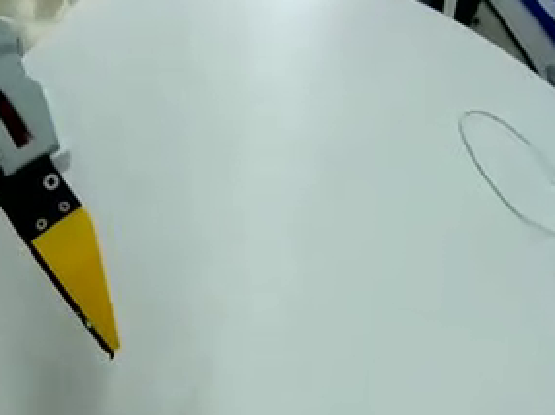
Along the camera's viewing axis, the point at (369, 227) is 10.7 inches out.
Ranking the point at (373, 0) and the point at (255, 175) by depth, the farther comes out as the point at (373, 0).
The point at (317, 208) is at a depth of 10.5 inches.
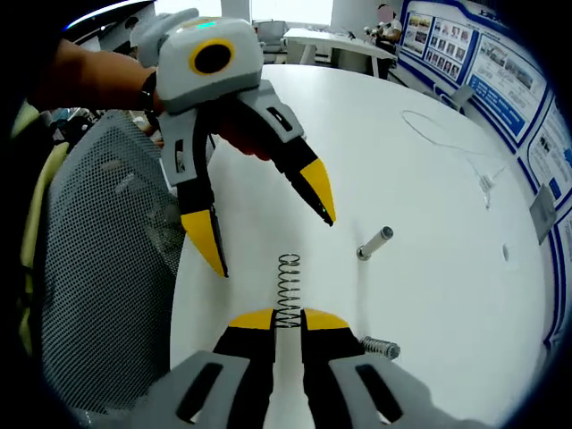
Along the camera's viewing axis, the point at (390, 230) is 5.8 inches out.
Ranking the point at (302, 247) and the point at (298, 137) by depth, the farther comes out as the point at (302, 247).
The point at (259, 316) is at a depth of 3.6 inches.
